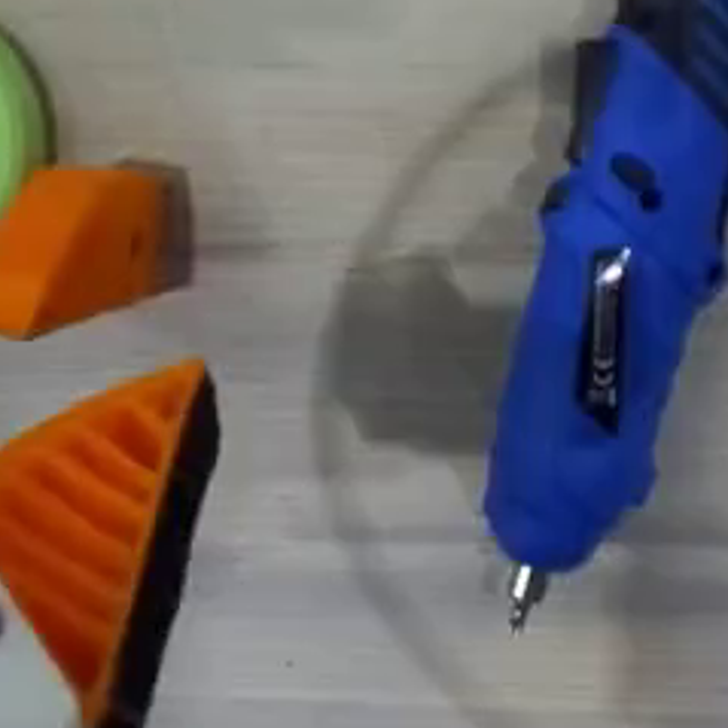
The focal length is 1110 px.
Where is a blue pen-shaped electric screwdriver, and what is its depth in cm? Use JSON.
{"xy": [674, 74], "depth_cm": 29.6}
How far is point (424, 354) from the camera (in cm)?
35.1
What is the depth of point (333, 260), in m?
0.348
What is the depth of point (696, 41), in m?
0.295
